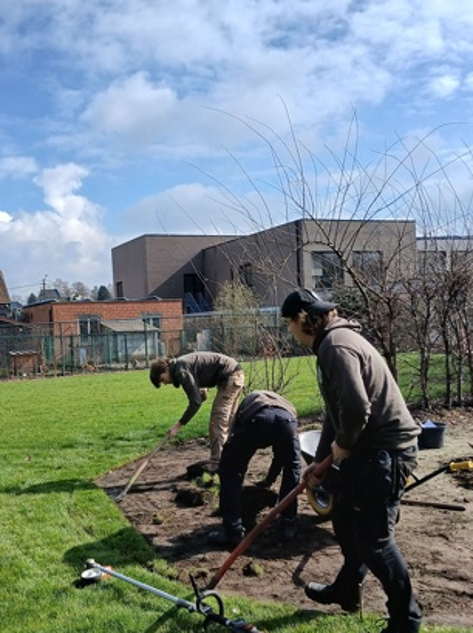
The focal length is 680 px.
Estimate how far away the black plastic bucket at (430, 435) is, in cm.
755.9
